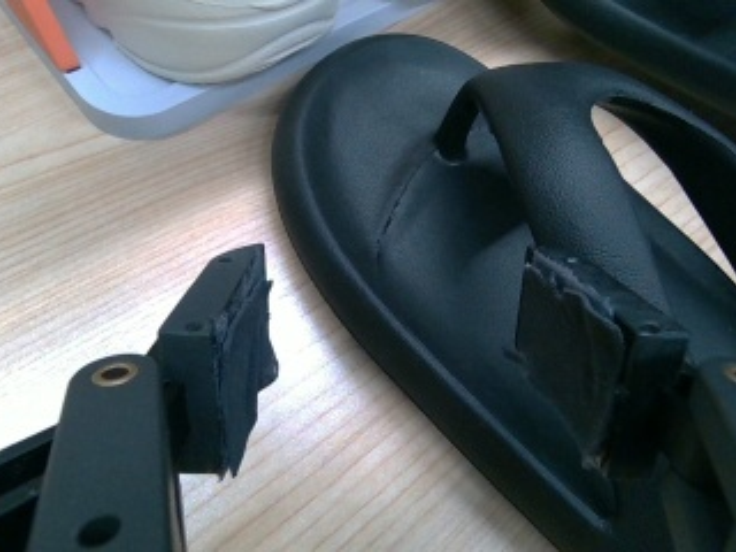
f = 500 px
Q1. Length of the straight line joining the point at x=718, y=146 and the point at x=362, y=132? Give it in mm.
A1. 110 millimeters.

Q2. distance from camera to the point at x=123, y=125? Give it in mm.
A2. 167 millimeters.

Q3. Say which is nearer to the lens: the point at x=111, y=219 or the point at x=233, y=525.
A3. The point at x=233, y=525.

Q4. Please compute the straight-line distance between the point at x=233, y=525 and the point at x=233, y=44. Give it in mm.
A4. 144 millimeters.

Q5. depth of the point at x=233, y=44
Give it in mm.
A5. 158 millimeters.

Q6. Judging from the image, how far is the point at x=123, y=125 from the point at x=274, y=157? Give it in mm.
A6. 54 millimeters.

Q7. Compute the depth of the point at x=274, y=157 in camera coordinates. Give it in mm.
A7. 166 millimeters.

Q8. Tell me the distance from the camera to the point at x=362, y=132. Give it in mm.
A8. 174 millimeters.

